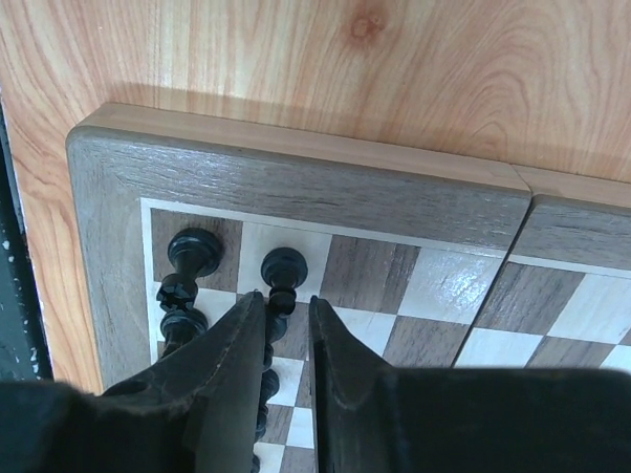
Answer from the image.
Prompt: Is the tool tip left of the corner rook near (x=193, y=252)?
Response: No

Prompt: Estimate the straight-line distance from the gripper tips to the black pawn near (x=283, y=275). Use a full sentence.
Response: The gap from the gripper tips to the black pawn near (x=283, y=275) is around 1.0 centimeters.

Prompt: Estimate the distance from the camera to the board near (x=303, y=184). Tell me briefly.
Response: The depth of the board near (x=303, y=184) is 13.8 centimeters.

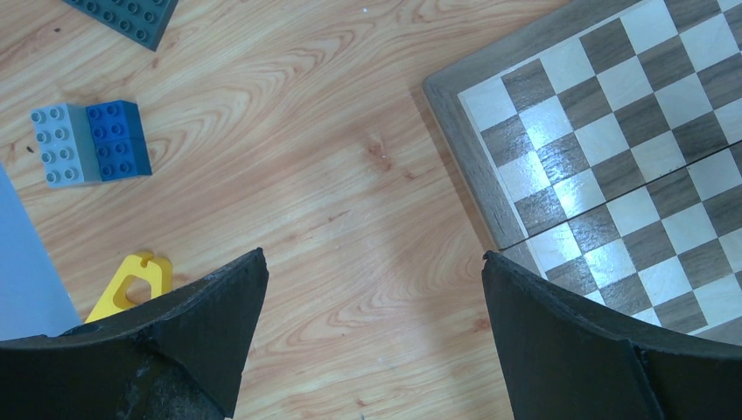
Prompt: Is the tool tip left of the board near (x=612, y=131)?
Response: Yes

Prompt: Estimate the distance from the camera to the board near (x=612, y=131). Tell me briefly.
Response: The depth of the board near (x=612, y=131) is 27.5 centimeters.

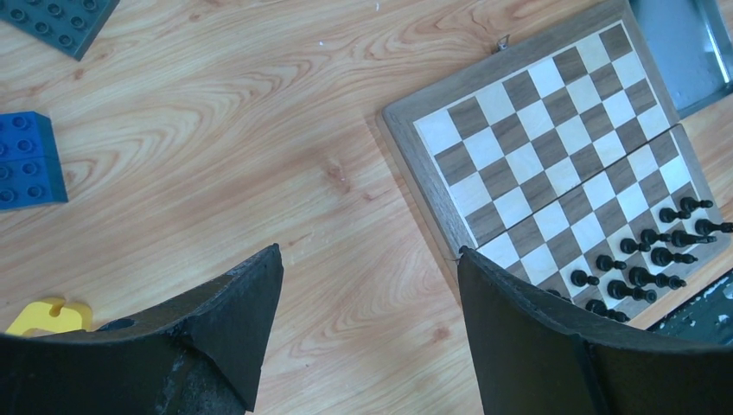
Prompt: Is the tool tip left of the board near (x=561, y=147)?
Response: Yes

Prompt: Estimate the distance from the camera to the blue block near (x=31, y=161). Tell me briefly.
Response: The depth of the blue block near (x=31, y=161) is 25.4 centimeters.

